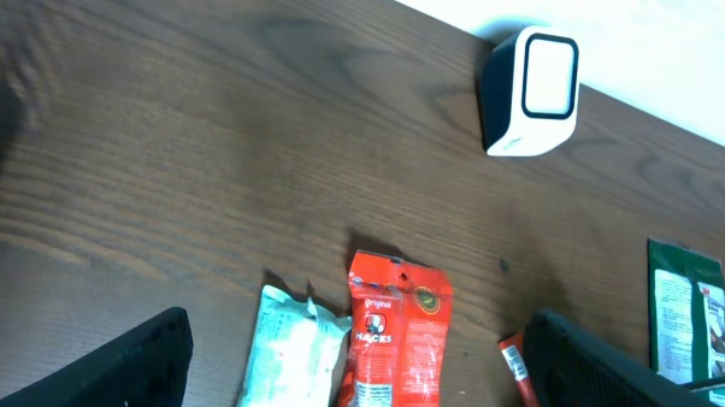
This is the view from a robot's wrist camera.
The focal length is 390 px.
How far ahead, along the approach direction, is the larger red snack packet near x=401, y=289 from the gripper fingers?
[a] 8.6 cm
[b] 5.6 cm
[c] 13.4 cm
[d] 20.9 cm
d
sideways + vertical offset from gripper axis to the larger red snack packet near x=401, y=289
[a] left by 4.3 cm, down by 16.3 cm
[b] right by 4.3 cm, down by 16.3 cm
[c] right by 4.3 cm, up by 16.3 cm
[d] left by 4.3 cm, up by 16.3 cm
b
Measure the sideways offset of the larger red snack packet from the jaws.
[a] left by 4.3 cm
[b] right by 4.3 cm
b
